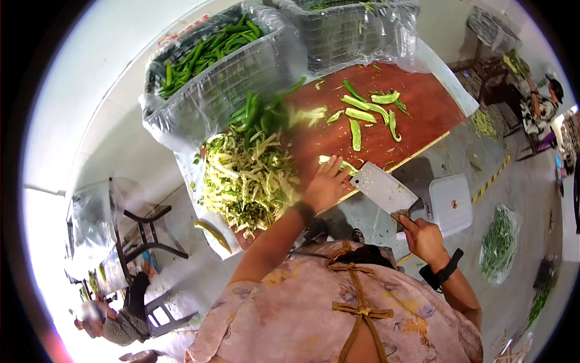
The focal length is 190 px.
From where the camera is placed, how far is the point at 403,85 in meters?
0.54

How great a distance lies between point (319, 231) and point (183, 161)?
1.826 ft

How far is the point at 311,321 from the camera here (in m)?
0.17

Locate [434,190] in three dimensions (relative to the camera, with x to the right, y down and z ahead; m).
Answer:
(0.618, -0.010, 0.743)

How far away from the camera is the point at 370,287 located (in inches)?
9.47

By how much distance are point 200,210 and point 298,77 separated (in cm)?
56.1

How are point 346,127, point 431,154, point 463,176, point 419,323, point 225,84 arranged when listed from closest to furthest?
point 419,323 < point 225,84 < point 346,127 < point 463,176 < point 431,154

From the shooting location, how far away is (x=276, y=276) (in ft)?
0.81

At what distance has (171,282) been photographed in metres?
1.19

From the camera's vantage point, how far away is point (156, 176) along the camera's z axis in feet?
4.33

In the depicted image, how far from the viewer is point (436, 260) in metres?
0.30

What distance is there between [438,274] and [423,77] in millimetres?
709

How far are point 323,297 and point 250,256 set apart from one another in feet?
0.52

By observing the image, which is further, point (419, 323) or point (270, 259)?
point (270, 259)

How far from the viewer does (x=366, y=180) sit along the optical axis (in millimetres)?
493

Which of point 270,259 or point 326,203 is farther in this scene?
point 326,203

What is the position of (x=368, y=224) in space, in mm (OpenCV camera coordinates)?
(419, 219, 1194)

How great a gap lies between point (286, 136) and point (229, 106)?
0.683 ft

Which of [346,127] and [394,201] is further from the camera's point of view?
[346,127]

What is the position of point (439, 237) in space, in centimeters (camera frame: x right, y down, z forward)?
(29.9, 10.2, 32.9)

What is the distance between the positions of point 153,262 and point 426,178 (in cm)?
235.8

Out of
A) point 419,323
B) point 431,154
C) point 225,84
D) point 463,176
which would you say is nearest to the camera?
point 419,323

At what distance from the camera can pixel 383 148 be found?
52.2cm
